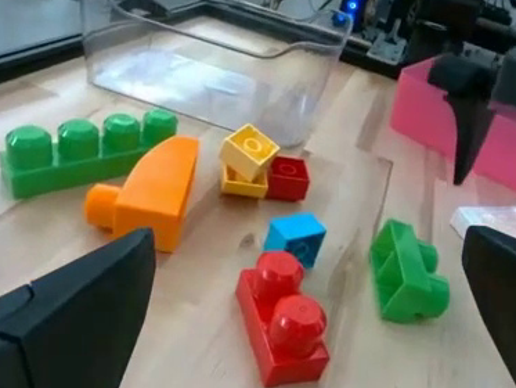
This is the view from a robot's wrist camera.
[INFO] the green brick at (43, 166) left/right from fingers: 16.1 centimetres left.
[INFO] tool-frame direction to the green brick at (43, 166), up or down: Down.
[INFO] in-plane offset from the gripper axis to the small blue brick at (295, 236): 0.2 centimetres right, then 7.6 centimetres down.
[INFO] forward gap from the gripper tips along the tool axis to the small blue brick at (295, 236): 14.4 centimetres.
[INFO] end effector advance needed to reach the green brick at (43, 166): 17.6 centimetres.
